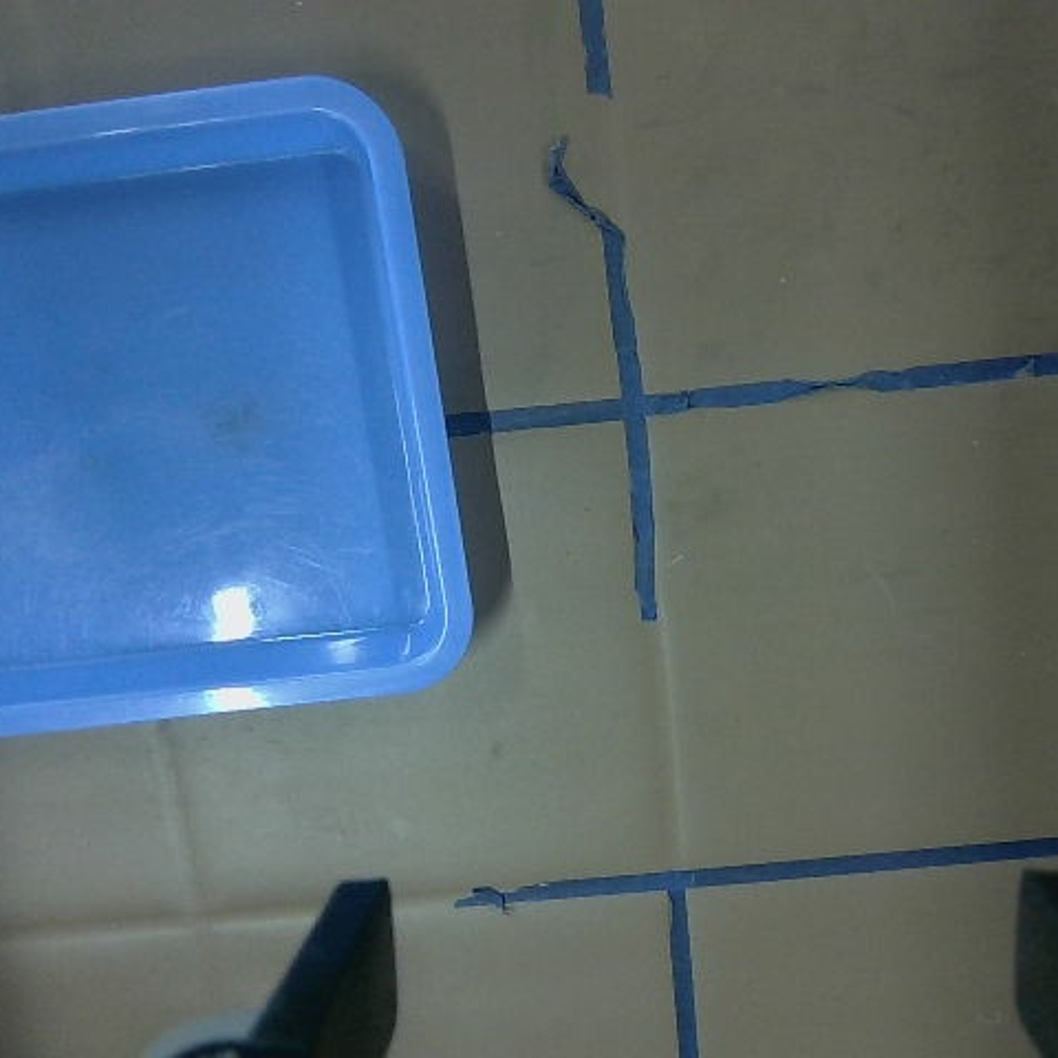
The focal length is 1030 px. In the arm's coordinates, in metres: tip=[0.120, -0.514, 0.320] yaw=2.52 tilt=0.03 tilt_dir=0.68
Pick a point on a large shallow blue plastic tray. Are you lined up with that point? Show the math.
Large shallow blue plastic tray: pixel (186, 508)
Where the gripper would land: (656, 556)
Error right in the image: about -0.219 m
Error up in the image: about 0.029 m
Image right, in the arm's axes = (cos(yaw), sin(yaw)) = (cos(2.52), sin(2.52)) = (-0.813, 0.582)
Image up, in the arm's axes = (-sin(yaw), cos(yaw)) = (-0.582, -0.813)
Move = error right * image right + error up * image up = -0.219 * (-0.813, 0.582) + 0.029 * (-0.582, -0.813) = (0.161, -0.151) m
Goal = tip + move = (0.120, -0.514) + (0.161, -0.151) = (0.281, -0.665) m
Distance to move = sqrt(0.161^2 + (-0.151)^2) = 0.221 m
Lined up (within 0.02 m)? 0.221 >= 0.02, so no
